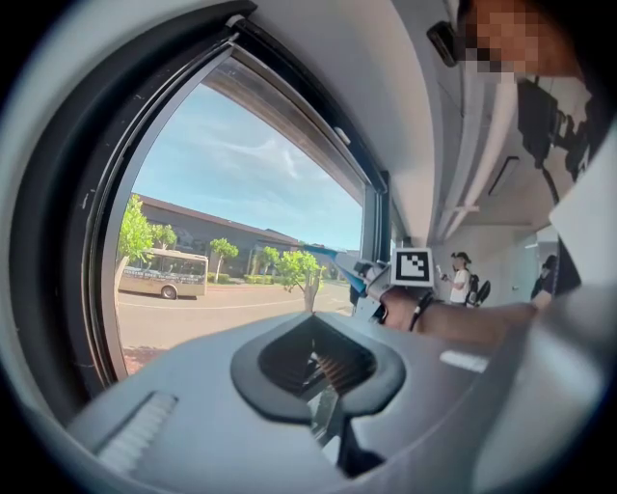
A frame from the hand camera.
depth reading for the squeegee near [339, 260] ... 29.3 centimetres
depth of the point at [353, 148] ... 40.8 centimetres
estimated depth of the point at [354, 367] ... 6.5 centimetres
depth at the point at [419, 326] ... 16.2 centimetres
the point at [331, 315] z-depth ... 9.6 centimetres
